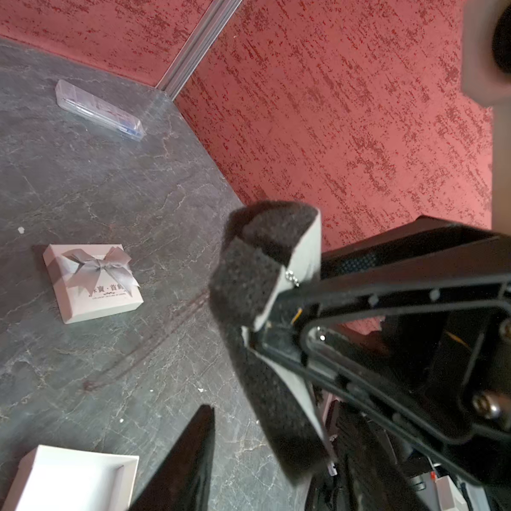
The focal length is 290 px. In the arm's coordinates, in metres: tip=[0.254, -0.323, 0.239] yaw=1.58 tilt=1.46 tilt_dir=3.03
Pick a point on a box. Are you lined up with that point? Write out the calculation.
Box: pixel (68, 480)
Where the gripper would land, going straight down: (277, 416)
Error right in the image ≈ 0.007 m, ignoring height (the point only appears left of the landing spot because of the viewpoint)
Error up in the image ≈ 0.034 m, ignoring height (the point only appears below the landing spot because of the viewpoint)
Image right, in the arm's axes = (cos(yaw), sin(yaw)) = (cos(1.58), sin(1.58)) = (-0.009, 1.000)
Image up, in the arm's axes = (-sin(yaw), cos(yaw)) = (-1.000, -0.009)
Move = error right · image right + error up · image up = 0.007 · (-0.009, 1.000) + 0.034 · (-1.000, -0.009) = (-0.034, 0.007) m
Goal = tip + move = (0.254, -0.323) + (-0.034, 0.007) = (0.220, -0.316) m
Distance to move = √((-0.034)² + 0.007²) = 0.035 m
Lined up (within 0.02 m)? 0.035 ≥ 0.02, so no
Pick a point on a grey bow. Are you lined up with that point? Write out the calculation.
Grey bow: pixel (116, 259)
Where the gripper would land, going straight down: (277, 416)
Error right in the image ≈ -0.053 m
Error up in the image ≈ 0.209 m
Image right, in the arm's axes = (cos(yaw), sin(yaw)) = (cos(1.58), sin(1.58)) = (-0.009, 1.000)
Image up, in the arm's axes = (-sin(yaw), cos(yaw)) = (-1.000, -0.009)
Move = error right · image right + error up · image up = -0.053 · (-0.009, 1.000) + 0.209 · (-1.000, -0.009) = (-0.209, -0.055) m
Goal = tip + move = (0.254, -0.323) + (-0.209, -0.055) = (0.045, -0.378) m
Distance to move = √((-0.209)² + (-0.055)²) = 0.216 m
Lined up (within 0.02 m)? 0.216 ≥ 0.02, so no
